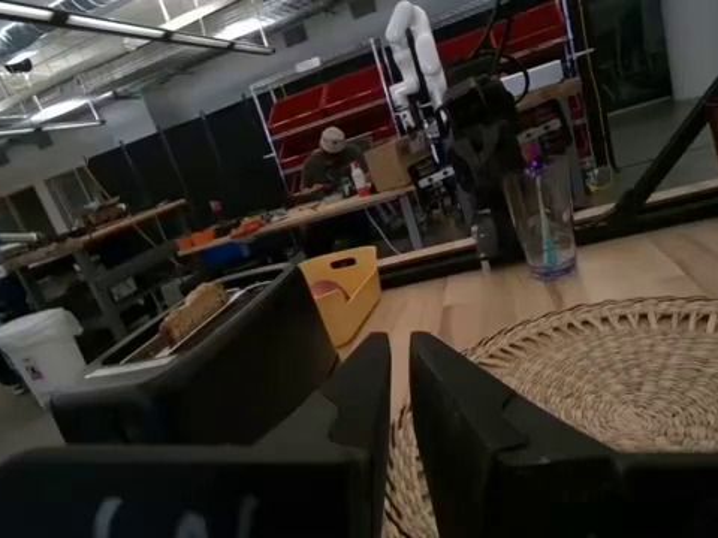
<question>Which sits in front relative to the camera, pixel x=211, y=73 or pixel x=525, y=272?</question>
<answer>Pixel x=525, y=272</answer>
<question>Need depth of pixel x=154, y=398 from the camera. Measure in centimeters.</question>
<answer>28 cm</answer>
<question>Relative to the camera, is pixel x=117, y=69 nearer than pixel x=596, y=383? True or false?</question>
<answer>False</answer>
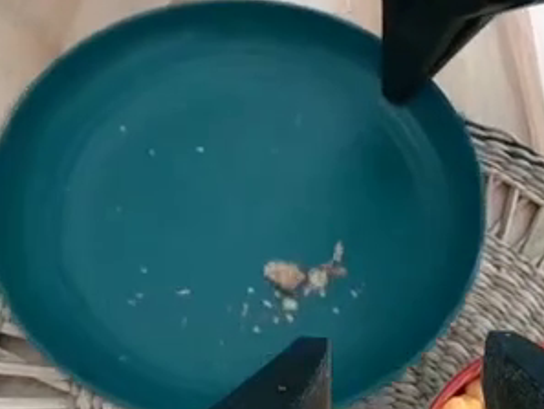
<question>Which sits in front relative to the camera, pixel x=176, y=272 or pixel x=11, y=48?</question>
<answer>Pixel x=176, y=272</answer>
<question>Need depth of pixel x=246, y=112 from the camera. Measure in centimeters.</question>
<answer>29 cm</answer>
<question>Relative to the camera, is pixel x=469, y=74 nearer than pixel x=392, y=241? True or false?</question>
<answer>False</answer>
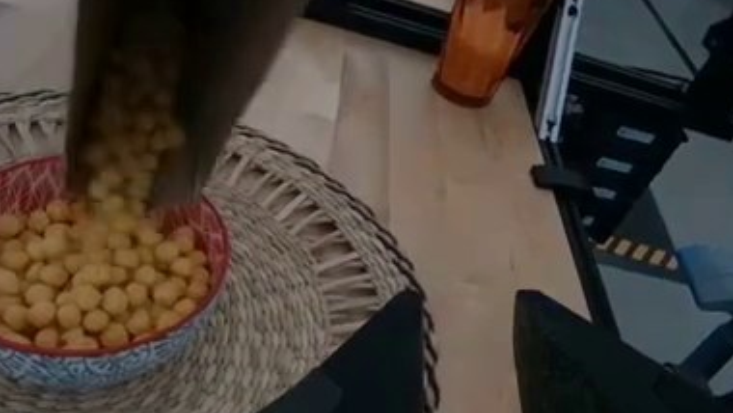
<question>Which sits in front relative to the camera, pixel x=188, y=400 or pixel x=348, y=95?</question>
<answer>Pixel x=188, y=400</answer>
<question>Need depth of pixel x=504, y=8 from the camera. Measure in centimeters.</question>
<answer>54 cm</answer>
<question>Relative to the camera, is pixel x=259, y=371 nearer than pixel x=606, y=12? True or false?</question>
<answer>True</answer>
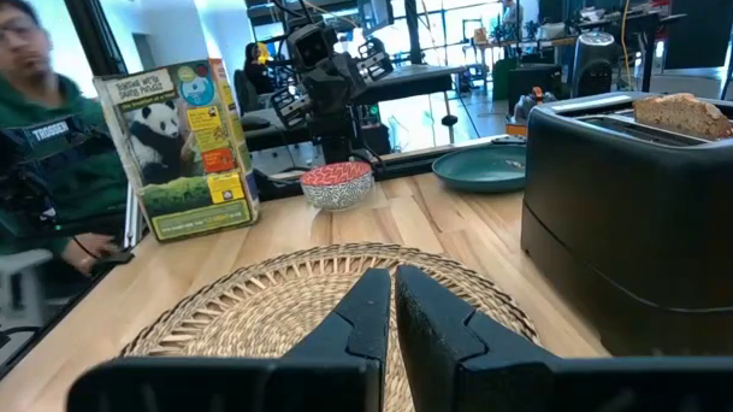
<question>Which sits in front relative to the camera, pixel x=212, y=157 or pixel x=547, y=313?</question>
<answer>Pixel x=547, y=313</answer>
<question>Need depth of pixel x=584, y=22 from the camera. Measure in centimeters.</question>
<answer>382 cm</answer>
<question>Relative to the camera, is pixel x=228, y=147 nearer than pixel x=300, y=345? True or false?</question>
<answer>False</answer>
